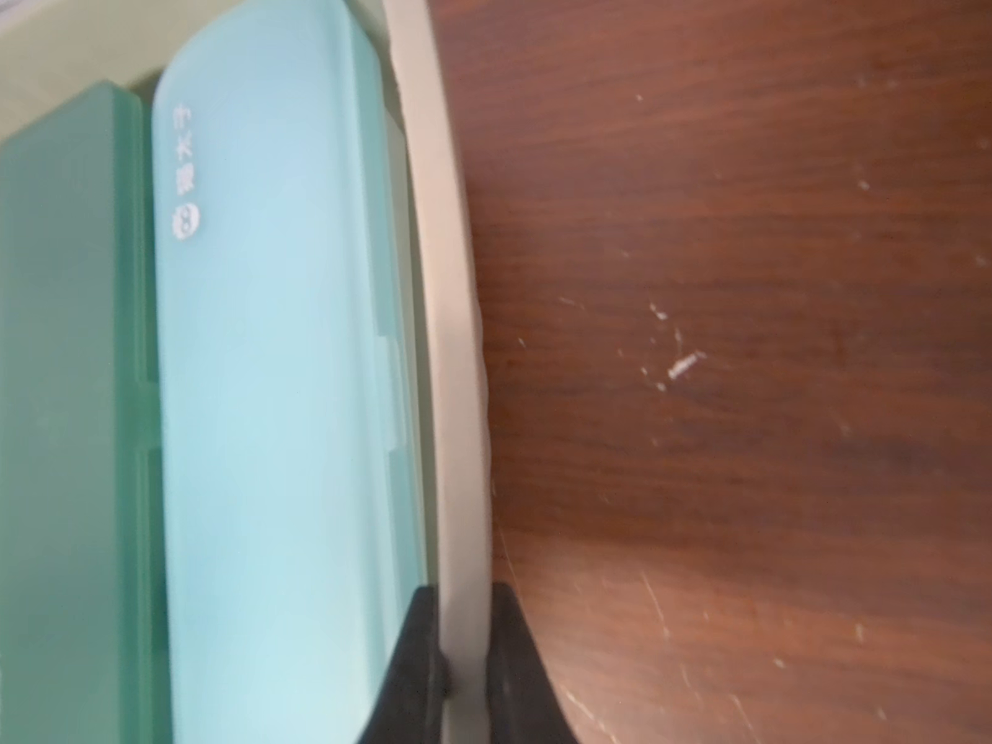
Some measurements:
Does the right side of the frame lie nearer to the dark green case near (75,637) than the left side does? No.
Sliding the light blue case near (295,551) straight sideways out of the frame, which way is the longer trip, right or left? Right.
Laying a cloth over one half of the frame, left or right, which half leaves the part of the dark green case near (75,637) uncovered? Right.
